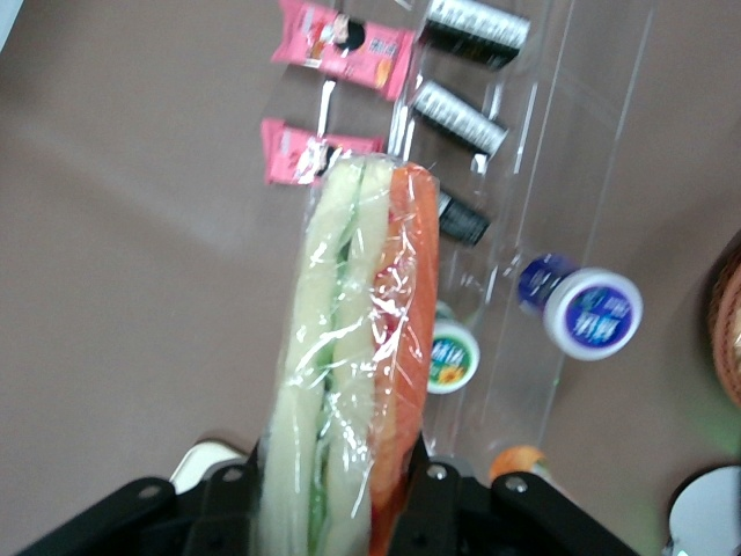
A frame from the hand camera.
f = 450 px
How much distance separates the camera from the blue tub? (Unit: millimeters) Roughly is fine. Answer: 278 millimeters.
is the blue tub thinner than 80 millimeters across Answer: Yes.
How broad is the black boxes? (Unit: millimeters) Roughly is fine. Answer: 24 millimeters.
Who is nearer to the camera, the sandwich or the black boxes? Answer: The sandwich.
dist the sandwich @ (359, 371) to the blue tub @ (581, 309)? (Unit: millimeters) Roughly is fine. Answer: 199 millimeters.
Measure one of the black boxes for me, longest side. (Unit: millimeters) Roughly is fine. Answer: 73 millimeters.
